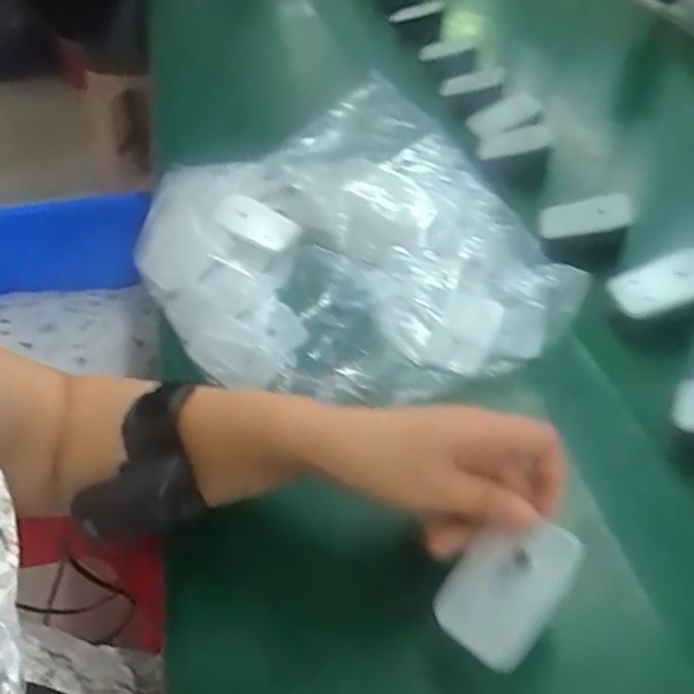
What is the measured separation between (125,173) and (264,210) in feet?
4.040

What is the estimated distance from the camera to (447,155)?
0.552 meters

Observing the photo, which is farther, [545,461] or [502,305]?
[502,305]

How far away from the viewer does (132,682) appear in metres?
0.416

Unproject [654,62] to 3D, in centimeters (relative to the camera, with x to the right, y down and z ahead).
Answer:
(36.1, -33.5, 76.8)

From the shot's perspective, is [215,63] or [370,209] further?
[215,63]

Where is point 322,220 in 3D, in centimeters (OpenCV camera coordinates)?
(-2.0, -10.4, 53.7)

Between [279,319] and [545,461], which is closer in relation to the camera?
[545,461]

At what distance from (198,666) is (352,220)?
0.345 m

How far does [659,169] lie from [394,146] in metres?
0.560

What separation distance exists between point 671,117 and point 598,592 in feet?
2.250

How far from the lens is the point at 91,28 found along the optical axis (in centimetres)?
136.8

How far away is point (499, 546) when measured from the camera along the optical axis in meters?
0.314

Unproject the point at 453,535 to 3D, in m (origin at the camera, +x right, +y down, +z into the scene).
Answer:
(0.053, 0.093, 0.322)

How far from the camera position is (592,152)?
109.7cm

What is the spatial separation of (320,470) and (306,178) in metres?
0.290

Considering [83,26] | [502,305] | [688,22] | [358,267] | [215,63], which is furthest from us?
[83,26]

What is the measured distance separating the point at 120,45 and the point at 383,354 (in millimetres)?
1176

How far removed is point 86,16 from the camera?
137.6cm

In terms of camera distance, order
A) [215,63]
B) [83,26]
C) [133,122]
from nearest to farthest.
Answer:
1. [215,63]
2. [83,26]
3. [133,122]

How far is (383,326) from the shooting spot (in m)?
0.467

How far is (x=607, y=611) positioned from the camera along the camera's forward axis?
0.323 meters

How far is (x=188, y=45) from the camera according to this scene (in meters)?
1.161
